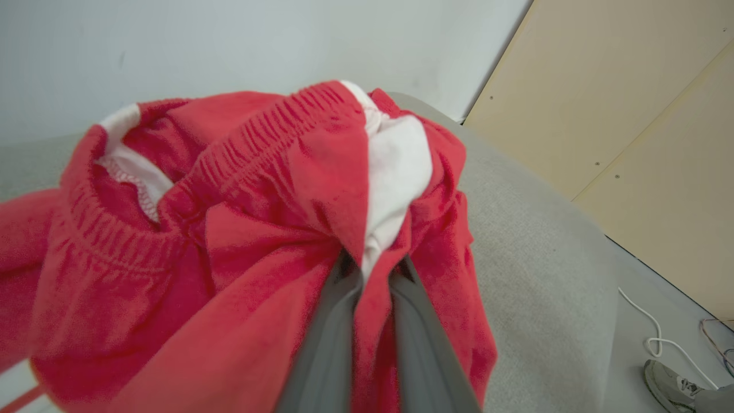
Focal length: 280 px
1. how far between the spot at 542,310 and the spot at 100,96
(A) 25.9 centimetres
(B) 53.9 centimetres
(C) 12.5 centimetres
B
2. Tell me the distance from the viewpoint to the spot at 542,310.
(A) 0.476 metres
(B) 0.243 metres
B
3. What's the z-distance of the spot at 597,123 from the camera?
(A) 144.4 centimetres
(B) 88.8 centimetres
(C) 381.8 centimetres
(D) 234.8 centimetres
B
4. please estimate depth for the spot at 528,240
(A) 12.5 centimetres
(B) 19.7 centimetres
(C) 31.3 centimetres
C
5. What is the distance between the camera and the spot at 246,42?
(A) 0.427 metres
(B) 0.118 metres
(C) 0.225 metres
A
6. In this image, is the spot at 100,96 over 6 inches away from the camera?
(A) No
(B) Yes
B
